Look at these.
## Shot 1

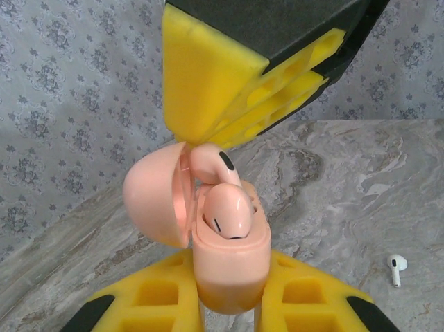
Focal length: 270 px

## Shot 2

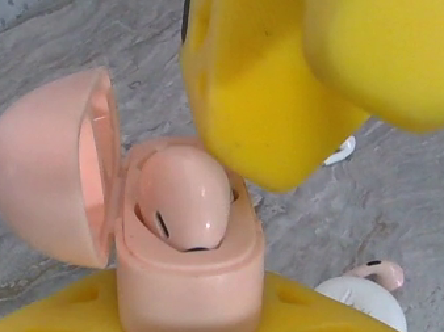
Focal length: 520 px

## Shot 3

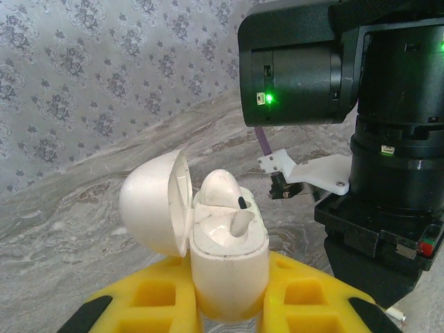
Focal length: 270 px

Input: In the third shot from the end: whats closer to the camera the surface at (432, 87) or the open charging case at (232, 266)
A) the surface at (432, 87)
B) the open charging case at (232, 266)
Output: B
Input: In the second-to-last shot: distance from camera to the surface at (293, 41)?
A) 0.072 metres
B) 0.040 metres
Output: A
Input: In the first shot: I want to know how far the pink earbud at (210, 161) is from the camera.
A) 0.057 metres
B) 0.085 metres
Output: B
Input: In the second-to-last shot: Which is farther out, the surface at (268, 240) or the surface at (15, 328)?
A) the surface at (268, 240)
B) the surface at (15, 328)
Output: A
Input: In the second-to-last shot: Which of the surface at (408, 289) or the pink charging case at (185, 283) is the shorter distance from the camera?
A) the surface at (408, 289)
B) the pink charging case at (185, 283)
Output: B
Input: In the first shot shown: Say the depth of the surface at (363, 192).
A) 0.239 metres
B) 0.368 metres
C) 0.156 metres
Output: B
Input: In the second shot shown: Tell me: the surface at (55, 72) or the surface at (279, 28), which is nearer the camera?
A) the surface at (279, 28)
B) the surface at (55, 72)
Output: A
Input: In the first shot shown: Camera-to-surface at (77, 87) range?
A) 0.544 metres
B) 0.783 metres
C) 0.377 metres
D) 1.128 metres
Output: A
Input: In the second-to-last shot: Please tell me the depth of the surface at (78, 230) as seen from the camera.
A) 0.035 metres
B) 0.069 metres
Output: B
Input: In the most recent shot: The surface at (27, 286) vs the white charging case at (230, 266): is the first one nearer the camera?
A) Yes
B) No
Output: B
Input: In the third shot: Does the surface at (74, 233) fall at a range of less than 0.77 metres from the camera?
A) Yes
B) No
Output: A
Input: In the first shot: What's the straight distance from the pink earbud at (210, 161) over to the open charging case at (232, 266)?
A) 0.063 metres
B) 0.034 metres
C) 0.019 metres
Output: B
